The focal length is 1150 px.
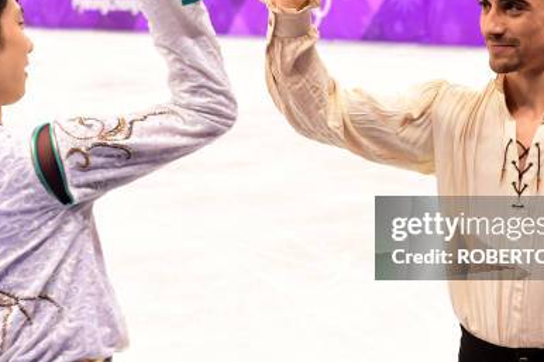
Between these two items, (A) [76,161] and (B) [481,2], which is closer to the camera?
(A) [76,161]

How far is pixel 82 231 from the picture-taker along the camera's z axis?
2.01 m

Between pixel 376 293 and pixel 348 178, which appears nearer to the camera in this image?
pixel 376 293

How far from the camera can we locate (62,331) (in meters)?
1.96

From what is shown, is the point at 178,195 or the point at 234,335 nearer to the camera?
the point at 234,335

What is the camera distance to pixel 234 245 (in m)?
6.21

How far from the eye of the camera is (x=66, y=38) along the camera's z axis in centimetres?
1893

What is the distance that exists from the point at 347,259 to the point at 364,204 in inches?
47.0

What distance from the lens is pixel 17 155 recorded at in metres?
1.92

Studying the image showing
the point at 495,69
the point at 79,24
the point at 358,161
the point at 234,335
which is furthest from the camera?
the point at 79,24

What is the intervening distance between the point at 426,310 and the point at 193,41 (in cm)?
338

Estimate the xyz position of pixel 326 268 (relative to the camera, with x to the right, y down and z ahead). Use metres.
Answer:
(0.27, 0.44, 5.74)

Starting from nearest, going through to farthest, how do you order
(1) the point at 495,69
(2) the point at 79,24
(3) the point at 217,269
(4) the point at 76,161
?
(4) the point at 76,161
(1) the point at 495,69
(3) the point at 217,269
(2) the point at 79,24

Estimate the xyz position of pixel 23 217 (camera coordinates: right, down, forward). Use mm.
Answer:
(-416, 61, 1934)

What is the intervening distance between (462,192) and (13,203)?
3.24 ft

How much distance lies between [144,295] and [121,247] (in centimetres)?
90

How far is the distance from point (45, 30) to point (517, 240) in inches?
769

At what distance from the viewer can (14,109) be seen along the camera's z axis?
11417 mm

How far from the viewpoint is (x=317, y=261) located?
5.87 m

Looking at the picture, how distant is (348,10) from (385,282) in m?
11.4

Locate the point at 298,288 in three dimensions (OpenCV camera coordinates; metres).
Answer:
(0.12, 0.50, 5.43)

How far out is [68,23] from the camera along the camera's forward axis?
21.0 meters

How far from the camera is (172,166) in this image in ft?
27.8
